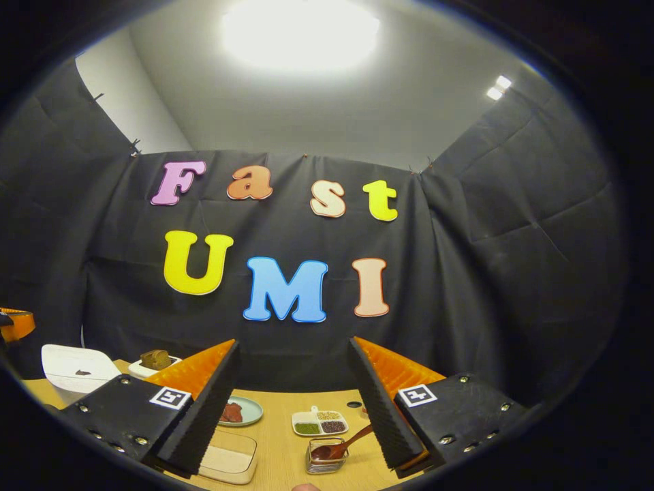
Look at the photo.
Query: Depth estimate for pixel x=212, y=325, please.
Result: 29.6 in
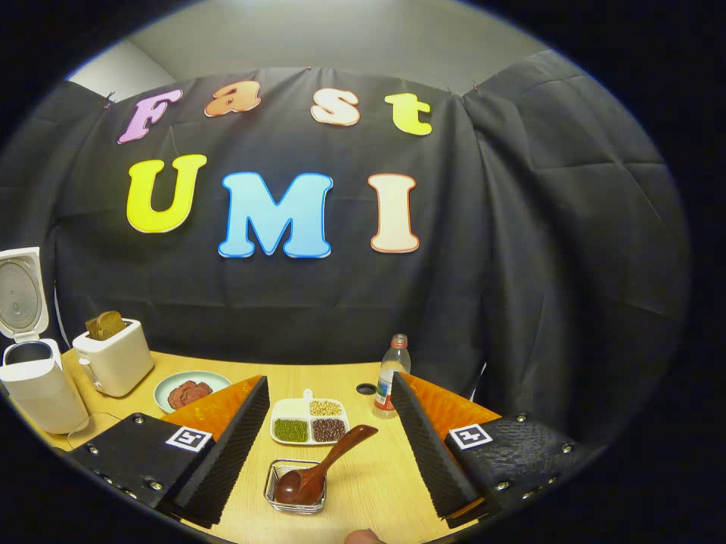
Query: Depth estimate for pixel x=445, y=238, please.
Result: 31.0 in
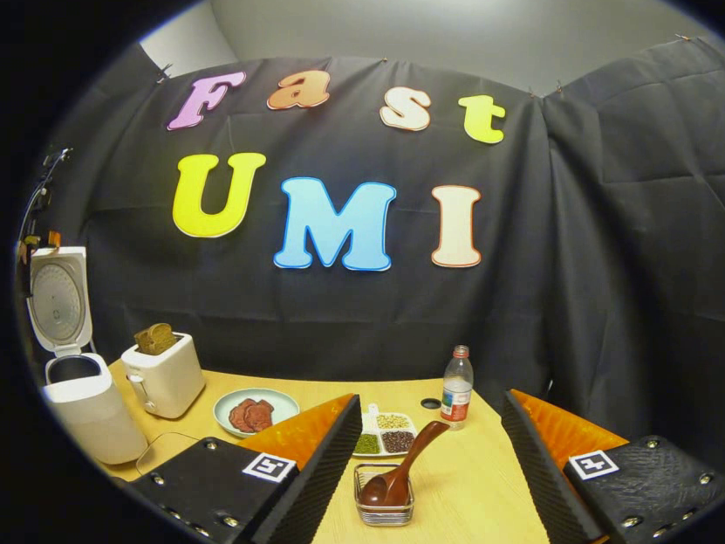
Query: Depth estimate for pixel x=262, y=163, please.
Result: 30.9 in
